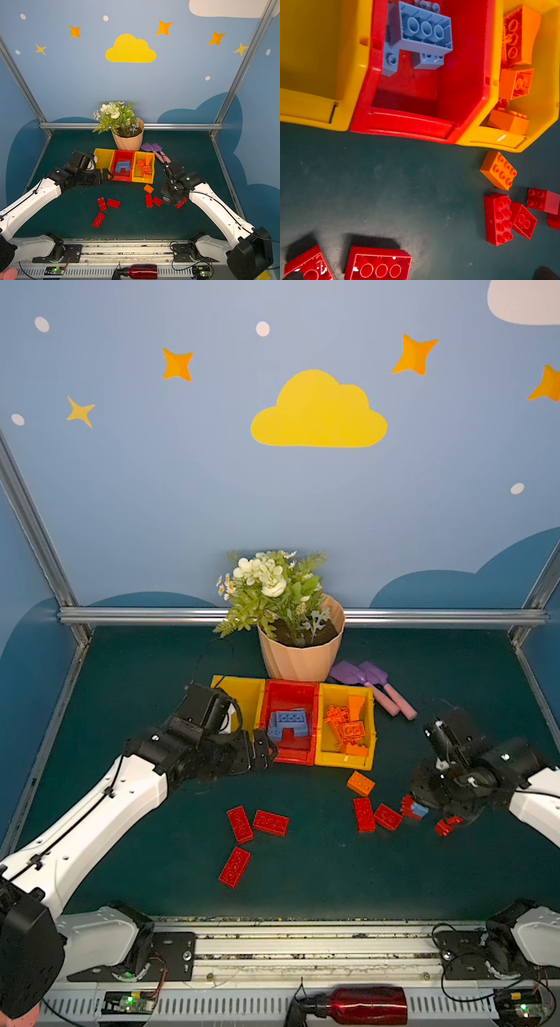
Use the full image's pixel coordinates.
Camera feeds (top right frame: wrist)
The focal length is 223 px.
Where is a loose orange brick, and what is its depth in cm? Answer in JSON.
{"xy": [498, 170], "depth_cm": 30.6}
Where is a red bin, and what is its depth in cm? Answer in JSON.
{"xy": [409, 125], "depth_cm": 21.9}
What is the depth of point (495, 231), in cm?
31.4
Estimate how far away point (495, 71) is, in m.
0.218
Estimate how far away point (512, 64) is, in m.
0.278
